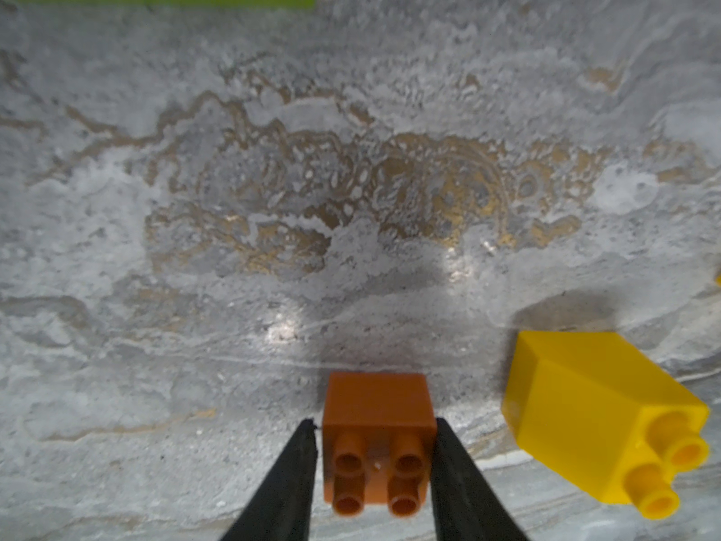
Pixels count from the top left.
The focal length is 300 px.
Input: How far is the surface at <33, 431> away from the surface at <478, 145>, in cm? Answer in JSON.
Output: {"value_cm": 17.2}
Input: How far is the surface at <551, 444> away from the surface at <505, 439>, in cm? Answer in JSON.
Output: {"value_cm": 2.7}
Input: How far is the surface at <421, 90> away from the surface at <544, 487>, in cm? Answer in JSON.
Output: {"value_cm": 14.4}
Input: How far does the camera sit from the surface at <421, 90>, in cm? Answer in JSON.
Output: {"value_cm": 7.1}
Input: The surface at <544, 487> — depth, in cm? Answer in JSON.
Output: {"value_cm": 12.0}
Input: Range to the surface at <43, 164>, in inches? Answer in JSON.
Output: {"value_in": 3.2}
